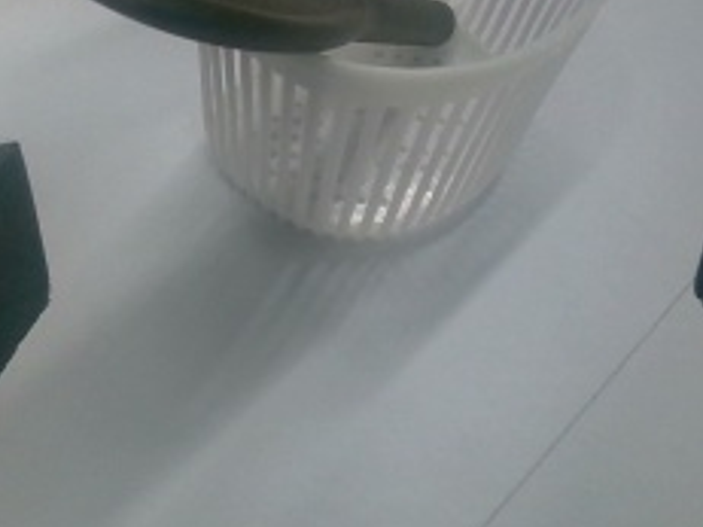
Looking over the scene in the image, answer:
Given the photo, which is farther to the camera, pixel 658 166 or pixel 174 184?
pixel 658 166

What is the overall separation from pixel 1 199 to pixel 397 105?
100mm

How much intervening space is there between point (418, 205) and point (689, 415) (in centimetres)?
11.3

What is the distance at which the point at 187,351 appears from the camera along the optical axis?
20.5 centimetres

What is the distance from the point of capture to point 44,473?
7.16 inches

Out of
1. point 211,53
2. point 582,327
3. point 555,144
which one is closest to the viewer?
point 211,53

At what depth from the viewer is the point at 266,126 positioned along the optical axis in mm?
182

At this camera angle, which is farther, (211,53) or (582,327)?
(582,327)

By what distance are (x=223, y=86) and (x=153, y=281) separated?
7.0 cm

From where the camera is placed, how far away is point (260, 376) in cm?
20.6

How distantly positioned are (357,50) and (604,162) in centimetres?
11.1

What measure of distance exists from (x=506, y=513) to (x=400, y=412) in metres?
0.04

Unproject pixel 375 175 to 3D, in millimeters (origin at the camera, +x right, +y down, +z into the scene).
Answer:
(7, -26, 190)

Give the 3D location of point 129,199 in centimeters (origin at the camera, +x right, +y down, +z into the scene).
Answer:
(-7.8, -2.3, 22.7)

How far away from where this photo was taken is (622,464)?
21.2cm

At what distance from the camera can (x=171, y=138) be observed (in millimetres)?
242

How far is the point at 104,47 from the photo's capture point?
258mm

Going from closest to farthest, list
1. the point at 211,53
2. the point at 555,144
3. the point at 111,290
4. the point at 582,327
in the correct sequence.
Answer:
1. the point at 211,53
2. the point at 111,290
3. the point at 582,327
4. the point at 555,144

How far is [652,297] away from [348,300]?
112 mm

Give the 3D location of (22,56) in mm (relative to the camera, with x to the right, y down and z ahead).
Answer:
(-129, -81, 249)

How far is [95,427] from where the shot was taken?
0.19 m

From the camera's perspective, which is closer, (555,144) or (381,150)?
(381,150)

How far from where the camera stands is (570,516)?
7.94 inches
